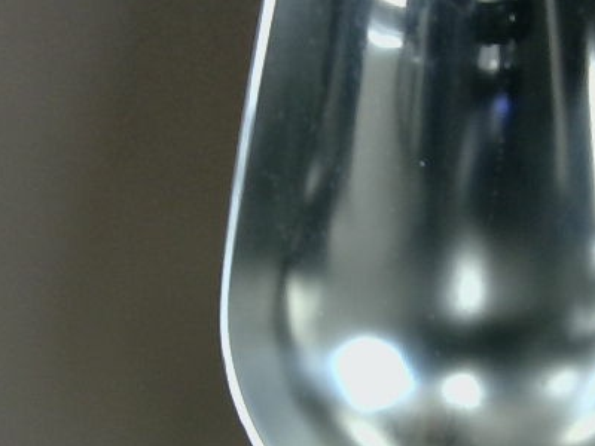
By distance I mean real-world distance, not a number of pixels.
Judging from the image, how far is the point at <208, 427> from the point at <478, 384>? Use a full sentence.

Between the point at <208, 427> and the point at <478, 384>, the distance is 7.8 cm.

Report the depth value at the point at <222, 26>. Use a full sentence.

Measured from the camera, the point at <222, 26> is 14.7 cm away.

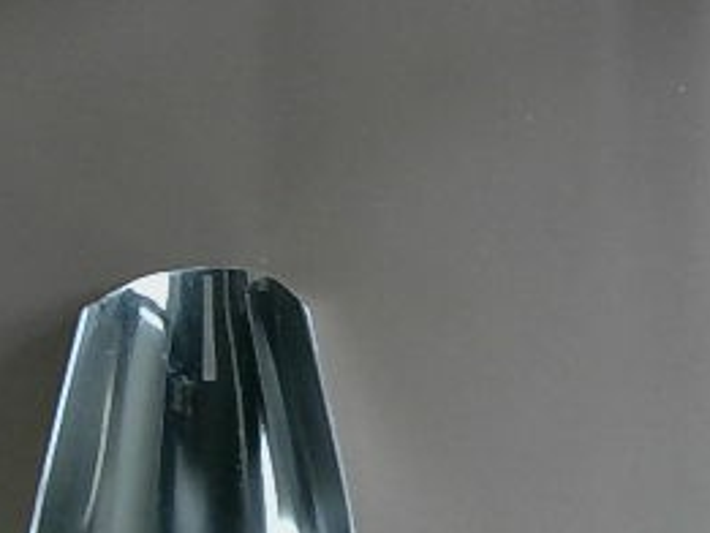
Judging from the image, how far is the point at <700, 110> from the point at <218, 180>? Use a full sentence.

Between the point at <700, 110> and the point at <218, 180>, the distance is 15.6 cm.

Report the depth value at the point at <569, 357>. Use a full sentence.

Measured from the camera, the point at <569, 357> is 39.7 cm away.

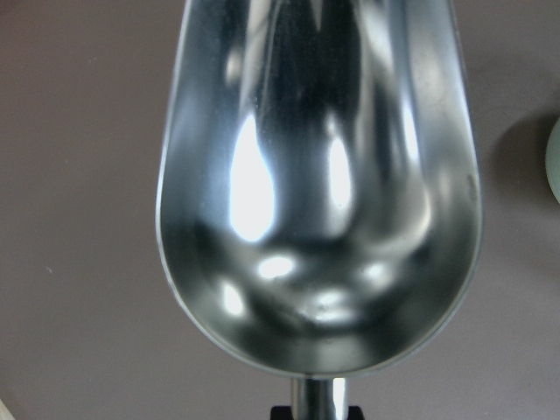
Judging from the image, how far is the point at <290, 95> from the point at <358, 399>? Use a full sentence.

Between the point at <290, 95> and the point at <358, 399>, the distance is 29.5 cm.

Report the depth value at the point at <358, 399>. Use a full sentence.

Measured from the camera, the point at <358, 399> is 33.4 cm away.

